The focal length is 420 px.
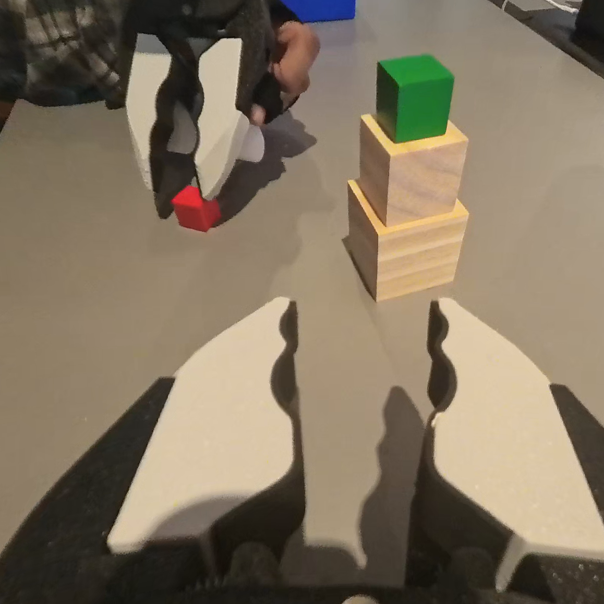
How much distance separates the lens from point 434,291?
0.246 meters

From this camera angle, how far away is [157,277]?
28.0 centimetres

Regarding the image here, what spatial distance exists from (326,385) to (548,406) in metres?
0.140

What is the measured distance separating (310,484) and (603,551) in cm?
14.0

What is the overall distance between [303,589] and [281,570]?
5.08 inches

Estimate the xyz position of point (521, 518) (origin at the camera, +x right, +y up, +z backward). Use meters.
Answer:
(0.034, -0.034, -0.058)

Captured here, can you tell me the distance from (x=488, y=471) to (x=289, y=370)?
0.166 ft

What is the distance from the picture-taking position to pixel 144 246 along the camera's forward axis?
302mm

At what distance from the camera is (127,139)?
404 mm

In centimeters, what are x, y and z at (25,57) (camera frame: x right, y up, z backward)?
(-22.8, 20.3, -41.9)

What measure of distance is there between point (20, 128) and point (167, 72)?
0.225 meters

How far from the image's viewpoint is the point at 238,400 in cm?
8.8

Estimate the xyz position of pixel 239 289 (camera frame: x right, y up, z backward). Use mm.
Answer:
(-35, 5, -265)

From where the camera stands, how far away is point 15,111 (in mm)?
457

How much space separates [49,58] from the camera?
0.412 meters

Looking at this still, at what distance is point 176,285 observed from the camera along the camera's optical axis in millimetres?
274

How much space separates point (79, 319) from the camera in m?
0.264
